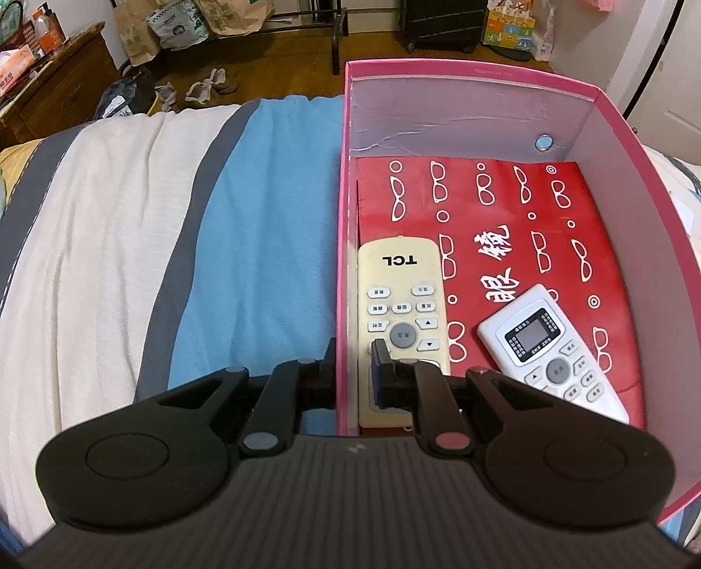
cream TCL remote (x, y) = (400,302)
direct distance pixel (277,308)–pixel (583,349) (mm) = 213
screen (x, y) = (532,335)
pixel (473,122) distance from pixel (548,206) (mm) = 92
